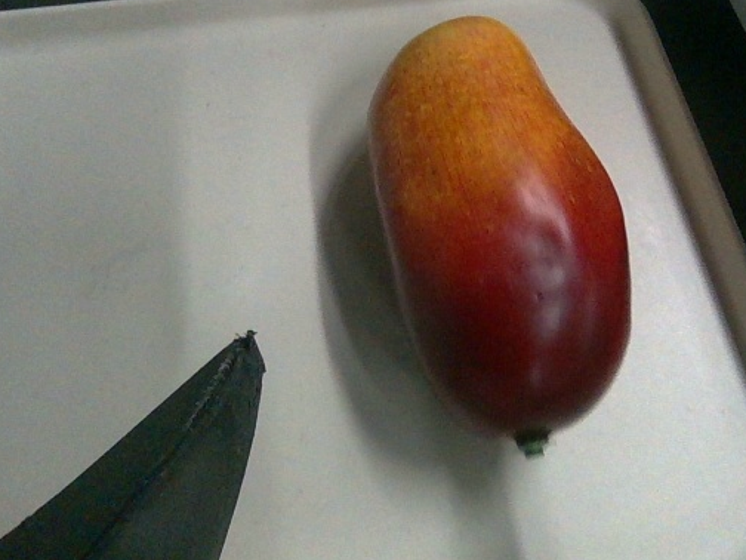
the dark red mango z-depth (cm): 12.5
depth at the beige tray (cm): 18.7
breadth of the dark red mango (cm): 5.4
